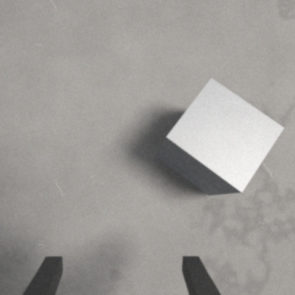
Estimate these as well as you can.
(1) Report the depth value at point (x=285, y=48). In millimetres, please. Answer in JSON.
Solution: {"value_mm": 217}
(2) How far is the block @ (x=218, y=141) away from point (x=6, y=6) in millimetres? Answer in JSON.
Solution: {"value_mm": 202}
(3) Find the distance between the block @ (x=218, y=141) and the camera. In millimetres, please. Answer in JSON.
Solution: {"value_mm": 139}
(4) Checking: how far is point (x=10, y=267) from my camera right now in millimetres? Answer in JSON.
Solution: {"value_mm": 162}
(5) camera to point (x=140, y=287) distance pls
In millimetres, please. Answer in JSON.
Solution: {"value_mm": 167}
(6) What's the depth of point (x=6, y=6) in this frame in millimetres? Answer in JSON.
Solution: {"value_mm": 203}
(7) Need depth of point (x=227, y=11) from the camera. In millimetres, please. Answer in JSON.
Solution: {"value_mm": 220}
